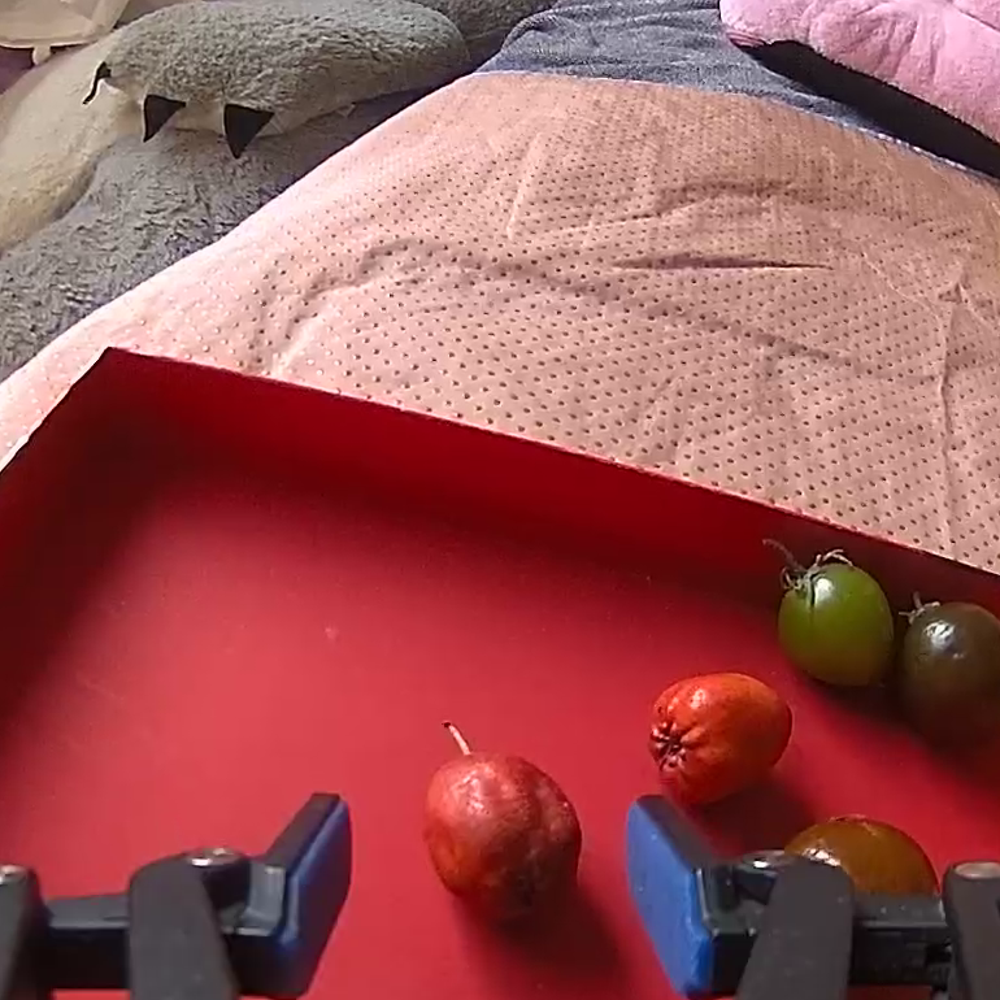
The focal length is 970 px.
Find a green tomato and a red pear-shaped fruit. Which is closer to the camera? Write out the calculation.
Green tomato: at (834, 622), depth ≈ 23.7 cm
Red pear-shaped fruit: at (503, 839), depth ≈ 17.7 cm
Comparison: 17.7 < 23.7
Answer: red pear-shaped fruit
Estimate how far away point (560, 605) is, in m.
0.253
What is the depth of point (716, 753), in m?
0.205
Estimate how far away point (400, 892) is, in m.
0.196
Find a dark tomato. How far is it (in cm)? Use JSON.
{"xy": [961, 670], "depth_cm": 22.5}
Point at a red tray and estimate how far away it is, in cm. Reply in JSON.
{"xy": [162, 616], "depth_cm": 23.0}
